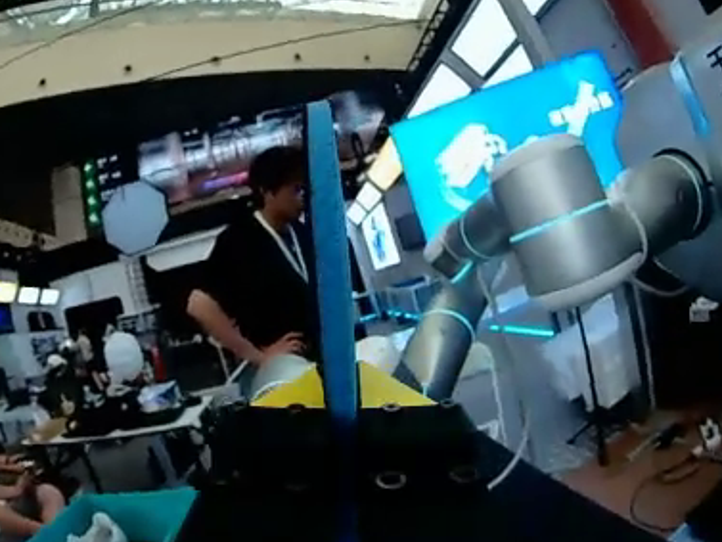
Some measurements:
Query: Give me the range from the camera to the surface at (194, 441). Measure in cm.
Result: 217.2 centimetres
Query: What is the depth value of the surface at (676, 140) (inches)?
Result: 16.0 inches
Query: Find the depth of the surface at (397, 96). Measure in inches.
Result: 247.5 inches
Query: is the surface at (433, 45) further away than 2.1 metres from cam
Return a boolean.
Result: true
